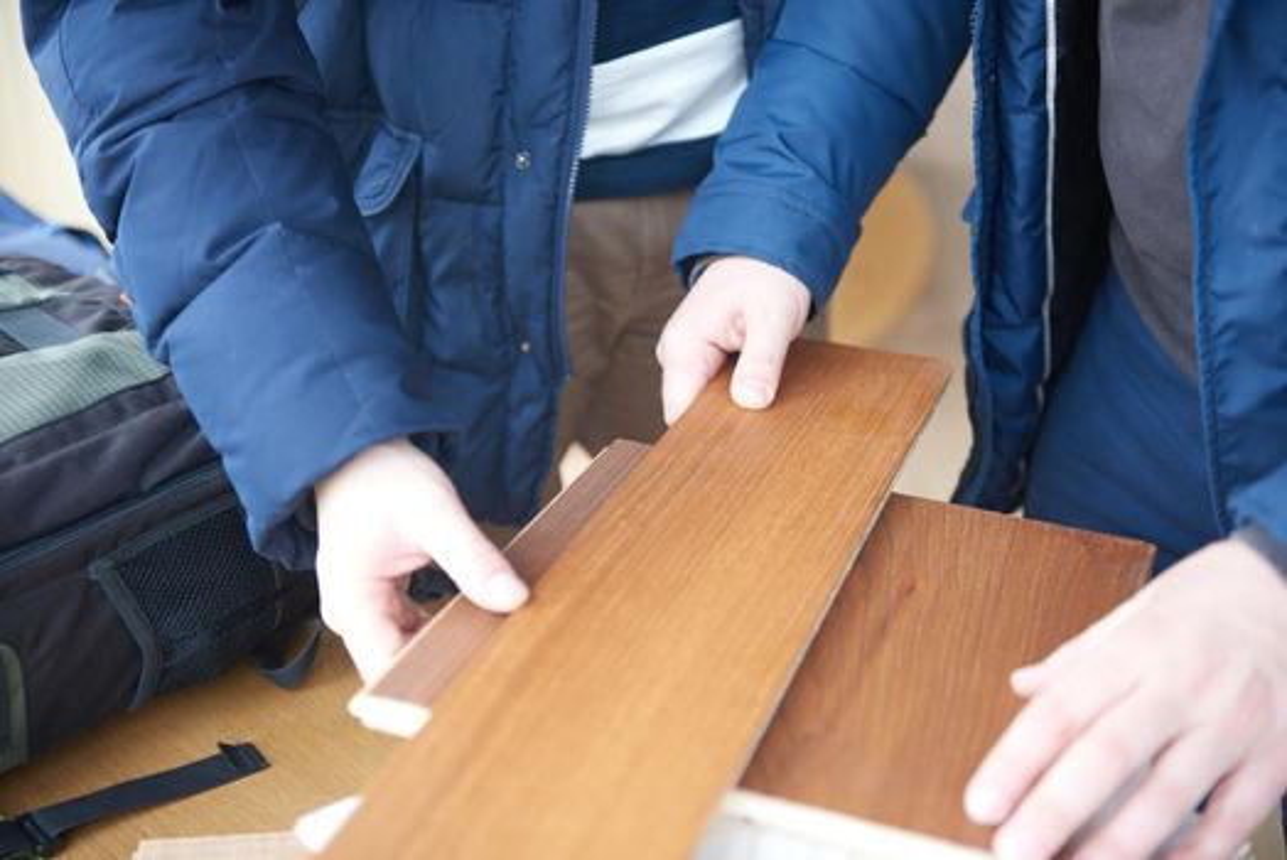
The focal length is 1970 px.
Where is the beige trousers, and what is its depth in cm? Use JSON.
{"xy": [617, 320], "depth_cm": 148.7}
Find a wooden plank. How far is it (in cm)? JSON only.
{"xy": [934, 659], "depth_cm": 96.6}
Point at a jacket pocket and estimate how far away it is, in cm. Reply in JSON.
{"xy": [386, 202], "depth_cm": 128.9}
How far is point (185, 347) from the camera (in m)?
1.075
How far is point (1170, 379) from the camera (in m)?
1.196
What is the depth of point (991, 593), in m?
1.010
